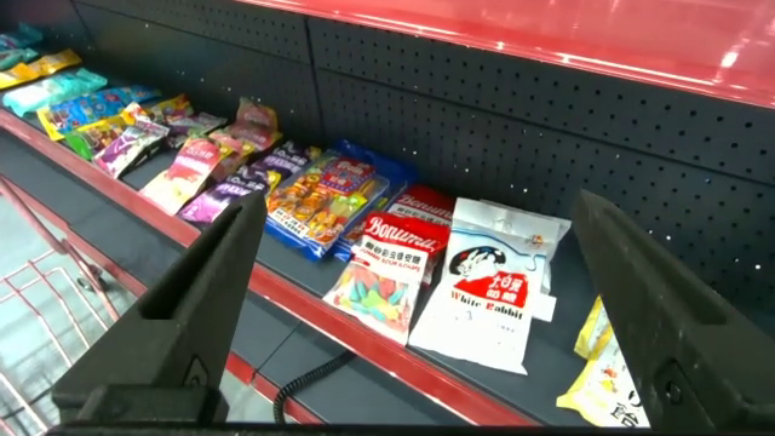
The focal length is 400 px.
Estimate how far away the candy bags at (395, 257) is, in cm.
57.9
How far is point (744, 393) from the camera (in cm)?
6.6
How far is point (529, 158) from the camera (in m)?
0.583
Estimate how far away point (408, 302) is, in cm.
51.4
